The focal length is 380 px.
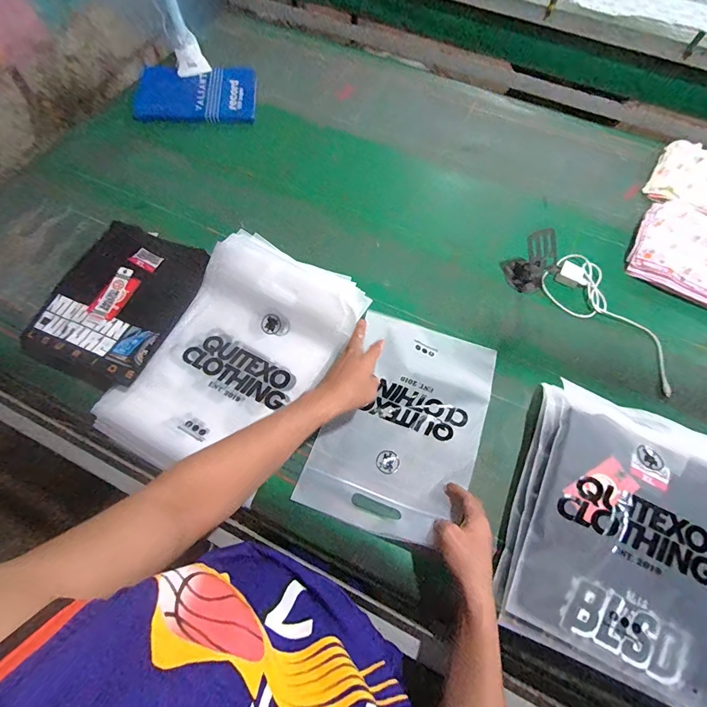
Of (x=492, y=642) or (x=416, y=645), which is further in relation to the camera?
(x=416, y=645)

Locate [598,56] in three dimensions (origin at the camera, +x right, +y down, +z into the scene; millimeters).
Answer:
(881, -1065, 1362)

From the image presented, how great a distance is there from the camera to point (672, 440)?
56.4cm

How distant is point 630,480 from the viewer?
1.679 ft

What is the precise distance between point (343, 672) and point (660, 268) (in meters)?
0.875

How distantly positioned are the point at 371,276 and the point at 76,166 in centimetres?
70.5

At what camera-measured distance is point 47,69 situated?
1.497m

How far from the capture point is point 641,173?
0.928m

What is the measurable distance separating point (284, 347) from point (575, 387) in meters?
0.479

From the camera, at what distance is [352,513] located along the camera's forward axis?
57.0 cm

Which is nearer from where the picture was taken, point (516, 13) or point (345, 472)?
point (345, 472)

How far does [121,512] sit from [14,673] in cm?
17.0

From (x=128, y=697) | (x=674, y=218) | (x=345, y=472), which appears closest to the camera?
(x=128, y=697)

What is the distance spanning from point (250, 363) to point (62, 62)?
1.832 meters

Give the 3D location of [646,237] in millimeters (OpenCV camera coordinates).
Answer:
(608, -240, 787)

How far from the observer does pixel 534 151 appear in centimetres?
97.8

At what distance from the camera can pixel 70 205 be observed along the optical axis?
2.617 ft

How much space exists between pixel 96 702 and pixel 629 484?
59.3 cm

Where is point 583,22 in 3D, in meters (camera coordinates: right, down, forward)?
(0.843, -1.212, 1.388)

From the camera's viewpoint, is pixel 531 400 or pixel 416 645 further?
pixel 531 400

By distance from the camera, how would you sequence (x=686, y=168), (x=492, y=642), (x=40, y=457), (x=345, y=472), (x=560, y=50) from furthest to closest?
(x=40, y=457), (x=560, y=50), (x=686, y=168), (x=345, y=472), (x=492, y=642)

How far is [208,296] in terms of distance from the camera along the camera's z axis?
68.8 centimetres

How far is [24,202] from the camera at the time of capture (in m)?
0.795
